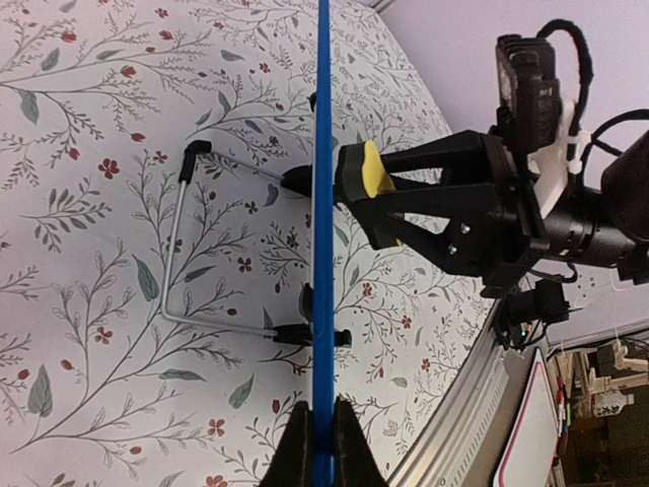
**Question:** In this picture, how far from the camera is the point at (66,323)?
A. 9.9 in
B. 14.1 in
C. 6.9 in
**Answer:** C

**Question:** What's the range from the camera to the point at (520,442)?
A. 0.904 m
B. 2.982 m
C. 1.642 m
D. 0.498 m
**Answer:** D

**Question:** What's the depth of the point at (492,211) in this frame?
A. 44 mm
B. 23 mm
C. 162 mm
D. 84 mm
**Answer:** C

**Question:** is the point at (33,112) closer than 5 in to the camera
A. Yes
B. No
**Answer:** B

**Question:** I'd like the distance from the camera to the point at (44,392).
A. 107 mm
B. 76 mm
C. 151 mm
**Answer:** C

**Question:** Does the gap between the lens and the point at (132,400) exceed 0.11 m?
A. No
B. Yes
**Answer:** B

